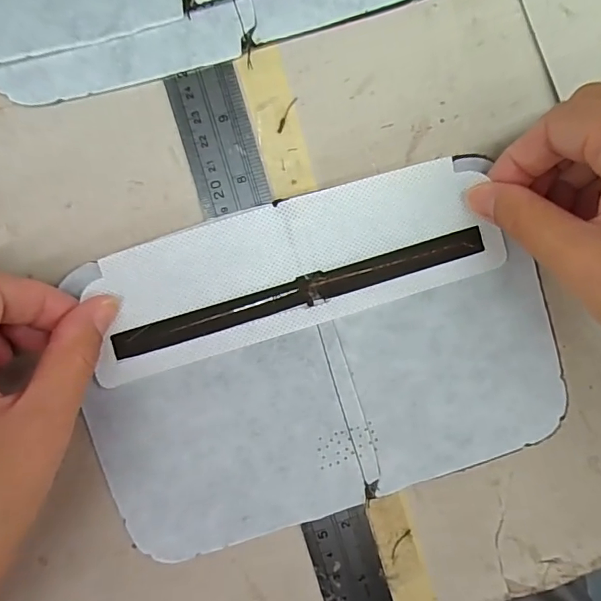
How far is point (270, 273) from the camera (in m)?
0.20
